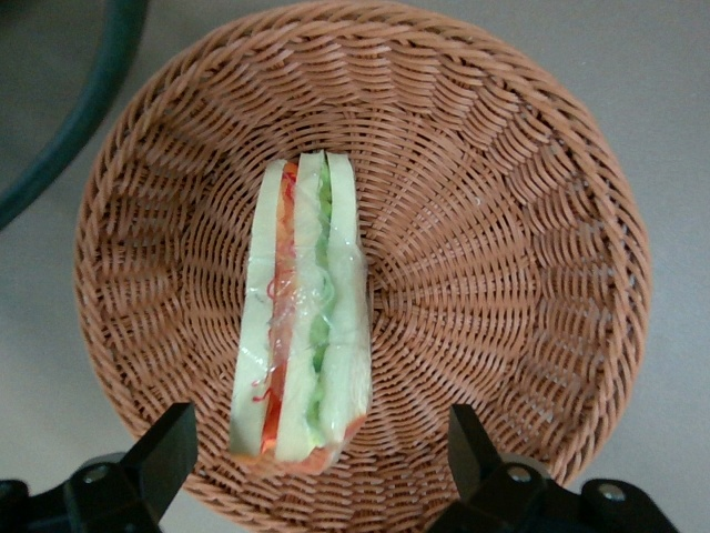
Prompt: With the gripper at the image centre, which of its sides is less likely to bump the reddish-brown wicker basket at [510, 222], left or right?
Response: Left

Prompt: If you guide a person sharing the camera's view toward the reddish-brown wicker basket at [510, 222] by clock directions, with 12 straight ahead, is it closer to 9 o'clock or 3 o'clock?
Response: 3 o'clock

